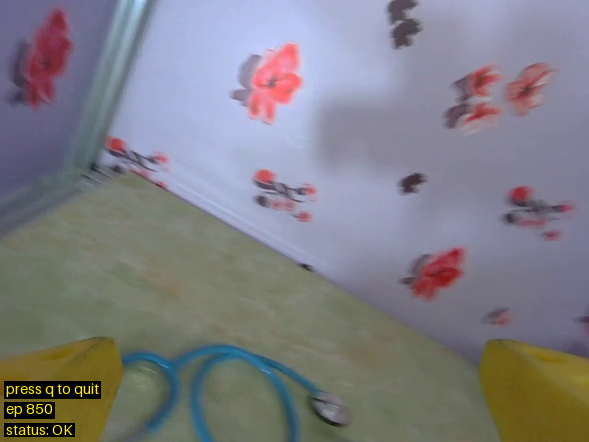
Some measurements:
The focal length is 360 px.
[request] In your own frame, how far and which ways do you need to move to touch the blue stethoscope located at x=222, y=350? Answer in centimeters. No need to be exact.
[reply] 8 cm to the left / 23 cm down / 19 cm forward.
